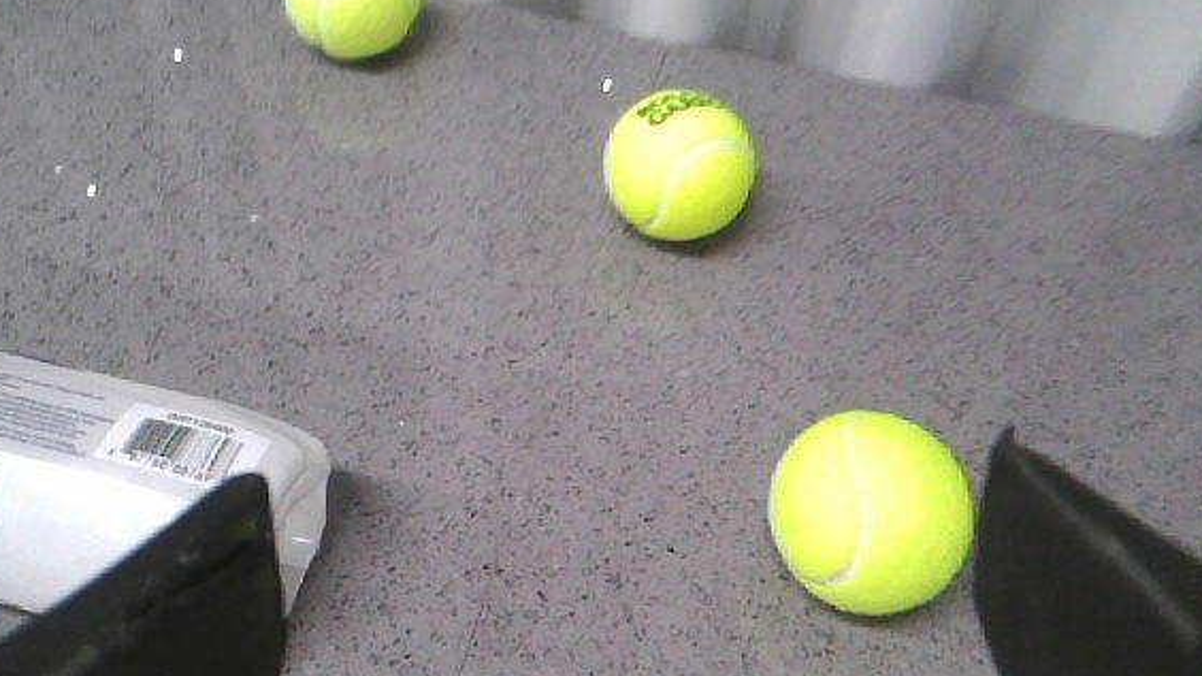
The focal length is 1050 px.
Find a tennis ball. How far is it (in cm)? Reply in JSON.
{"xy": [868, 497], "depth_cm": 33.2}
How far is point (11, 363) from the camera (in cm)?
33.0
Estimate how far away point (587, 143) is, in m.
0.528
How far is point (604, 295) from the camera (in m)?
0.458
